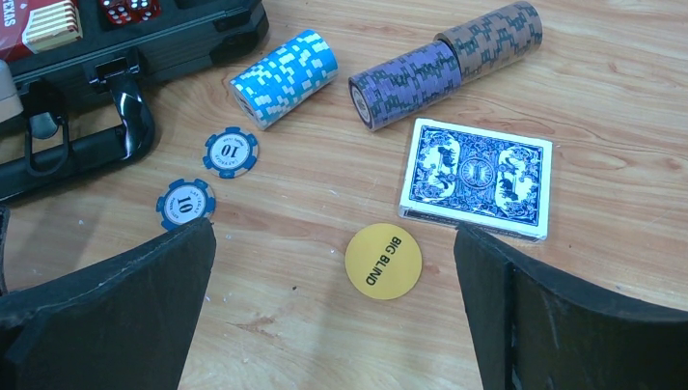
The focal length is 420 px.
Input: For this photo, is the spot at pixel (152, 179) or the spot at pixel (299, 0) closer to the camera?
Output: spot at pixel (152, 179)
Input: For this photo, is the spot at pixel (178, 155) or the spot at pixel (453, 325) closer to the camera?
Output: spot at pixel (453, 325)
Input: camera to the spot at pixel (405, 60) distance pls
I need it in inches. Just the number.
Output: 10.6
Input: What depth would a depth sensor at the camera report for the spot at pixel (282, 281), in inches? Just the number.
Output: 10.3
Input: How far is it from the spot at pixel (299, 0) over to the spot at pixel (405, 60), in inches? Just the number.
Output: 5.2
Input: Let me know the depth of the spot at pixel (528, 218). I need it in inches. Just the number.
Output: 9.8
Input: dist the spot at pixel (453, 325) to the spot at pixel (178, 155), in inches? Just the number.
Output: 8.6
